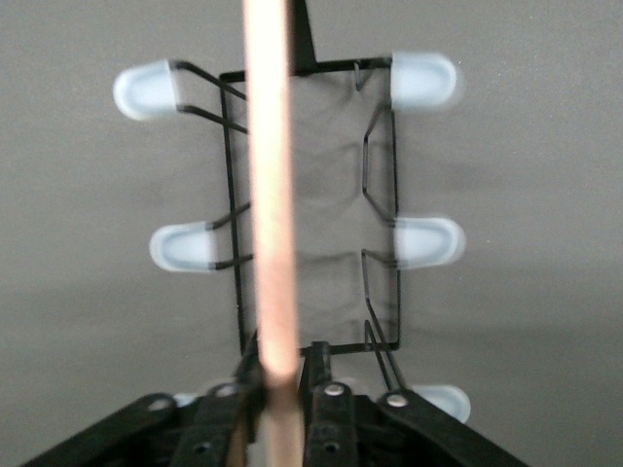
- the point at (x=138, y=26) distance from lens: 11.5 inches
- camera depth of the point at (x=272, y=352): 5.0 inches
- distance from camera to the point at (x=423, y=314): 12.4 inches
